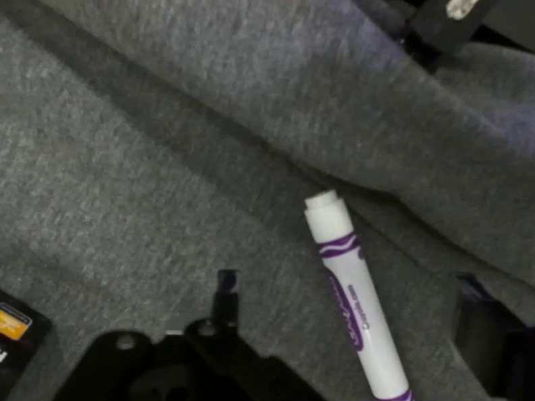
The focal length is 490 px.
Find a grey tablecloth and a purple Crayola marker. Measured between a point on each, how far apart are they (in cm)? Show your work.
Grey tablecloth: at (111, 194), depth ≈ 19.2 cm
Purple Crayola marker: at (358, 302), depth ≈ 18.9 cm
Difference in the image plane ≈ 10.4 cm
Depth difference = 19.2 − 18.9 = 0.3 cm
Total distance = √(difference in the image plane² + depth difference²) = √(10.4² + 0.3²) = 10.4 cm
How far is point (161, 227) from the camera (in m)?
0.194
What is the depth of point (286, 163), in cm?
18.8
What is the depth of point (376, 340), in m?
0.191
